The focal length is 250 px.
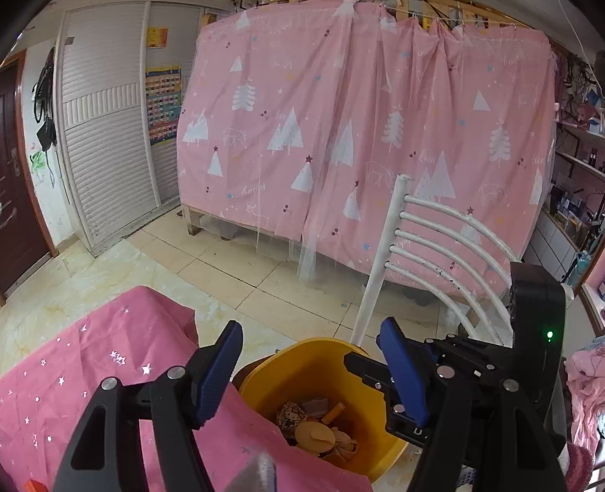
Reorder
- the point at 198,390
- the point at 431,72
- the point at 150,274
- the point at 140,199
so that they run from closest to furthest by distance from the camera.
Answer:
the point at 198,390, the point at 431,72, the point at 150,274, the point at 140,199

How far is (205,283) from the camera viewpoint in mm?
1317

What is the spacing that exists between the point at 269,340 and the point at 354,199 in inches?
28.88

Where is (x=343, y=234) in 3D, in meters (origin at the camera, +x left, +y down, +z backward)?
(-0.188, -0.053, -1.108)

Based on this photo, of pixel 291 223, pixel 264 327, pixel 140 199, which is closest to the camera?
pixel 264 327

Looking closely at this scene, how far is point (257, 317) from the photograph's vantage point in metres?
1.150

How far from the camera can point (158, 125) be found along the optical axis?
1624 mm

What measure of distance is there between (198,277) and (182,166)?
728mm

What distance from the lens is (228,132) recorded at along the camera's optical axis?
47.37 inches

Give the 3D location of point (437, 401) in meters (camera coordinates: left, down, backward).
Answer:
(-0.043, 0.048, -0.057)

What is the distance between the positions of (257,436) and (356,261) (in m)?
1.016

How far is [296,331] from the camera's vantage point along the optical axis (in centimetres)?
109.4

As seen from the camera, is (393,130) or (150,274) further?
(150,274)

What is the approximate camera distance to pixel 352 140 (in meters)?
0.975

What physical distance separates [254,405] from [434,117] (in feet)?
3.600

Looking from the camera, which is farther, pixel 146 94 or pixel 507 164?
pixel 146 94

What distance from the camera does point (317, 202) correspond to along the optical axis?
44.37 inches

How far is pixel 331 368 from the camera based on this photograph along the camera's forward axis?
0.383m

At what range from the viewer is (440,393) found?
0.059 m

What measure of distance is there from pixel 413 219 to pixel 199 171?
4.378ft

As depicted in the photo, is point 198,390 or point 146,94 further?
point 146,94

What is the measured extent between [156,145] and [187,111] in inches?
26.21

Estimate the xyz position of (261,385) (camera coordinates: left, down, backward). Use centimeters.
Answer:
(6.3, 20.3, -31.6)
